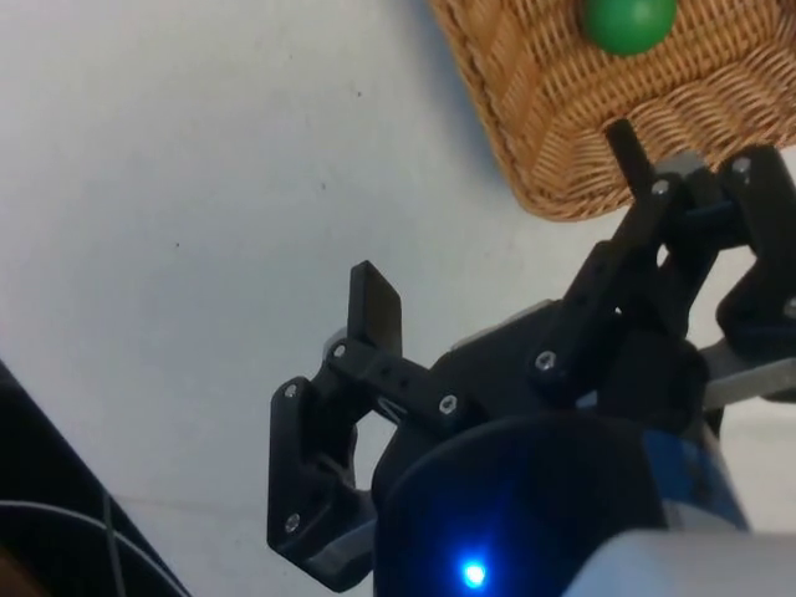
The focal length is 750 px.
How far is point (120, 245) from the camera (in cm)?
52.1
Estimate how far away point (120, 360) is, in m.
0.59
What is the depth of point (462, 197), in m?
0.49
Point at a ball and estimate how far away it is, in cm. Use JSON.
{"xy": [631, 23], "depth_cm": 37.1}
